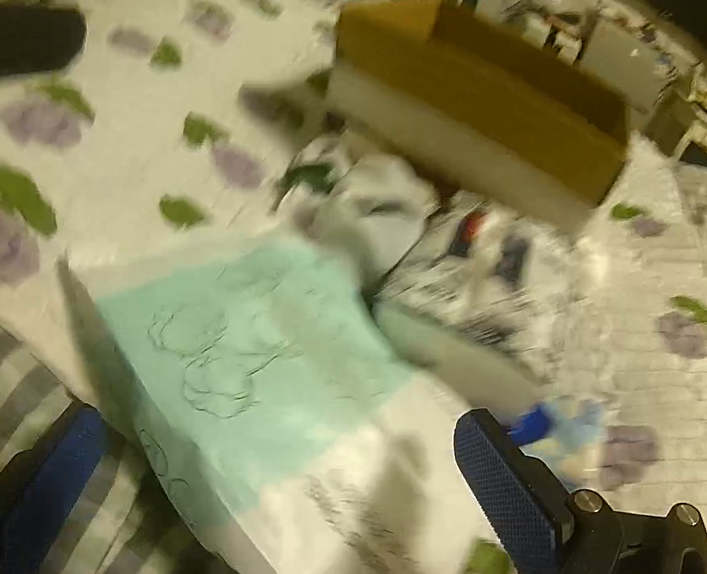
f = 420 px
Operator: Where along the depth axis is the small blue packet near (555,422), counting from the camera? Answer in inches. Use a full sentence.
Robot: The camera sees the small blue packet near (555,422) at a depth of 7.0 in.
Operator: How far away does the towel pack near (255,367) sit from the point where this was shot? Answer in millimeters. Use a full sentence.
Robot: The towel pack near (255,367) is at a depth of 130 mm.
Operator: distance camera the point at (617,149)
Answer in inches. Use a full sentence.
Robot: The range from the camera to the point at (617,149) is 8.4 in.
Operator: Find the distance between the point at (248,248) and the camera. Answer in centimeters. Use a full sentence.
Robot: The distance from the camera to the point at (248,248) is 16.9 cm.
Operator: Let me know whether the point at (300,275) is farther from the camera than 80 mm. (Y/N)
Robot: Y
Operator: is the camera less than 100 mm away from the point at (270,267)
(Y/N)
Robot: N
